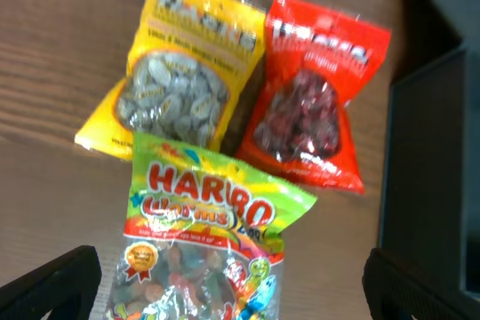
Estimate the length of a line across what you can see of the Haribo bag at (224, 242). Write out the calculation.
True size: about 12.4 cm
Edges: (125, 226), (283, 252)
Apparent size = sqrt((283 - 125)^2 + (252 - 226)^2) = 160 px
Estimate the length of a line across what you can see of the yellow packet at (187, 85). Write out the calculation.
True size: about 9.2 cm
Edges: (128, 58), (234, 107)
Apparent size = sqrt((234 - 128)^2 + (107 - 58)^2) = 117 px
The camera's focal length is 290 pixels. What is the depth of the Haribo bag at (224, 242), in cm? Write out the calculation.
Depth = focal length * true size / apparent size = 290 * 12.4 / 160 = 22.5 cm
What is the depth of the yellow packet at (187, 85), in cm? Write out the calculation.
Depth = focal length * true size / apparent size = 290 * 9.2 / 117 = 22.8 cm
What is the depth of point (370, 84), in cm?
29.1
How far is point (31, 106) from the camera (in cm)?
23.5
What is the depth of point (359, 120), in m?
0.28
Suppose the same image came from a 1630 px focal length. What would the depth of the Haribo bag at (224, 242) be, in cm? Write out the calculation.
Depth = focal length * true size / apparent size = 1630 * 12.4 / 160 = 126.3 cm
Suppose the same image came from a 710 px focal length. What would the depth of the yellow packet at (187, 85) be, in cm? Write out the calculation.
Depth = focal length * true size / apparent size = 710 * 9.2 / 117 = 55.8 cm
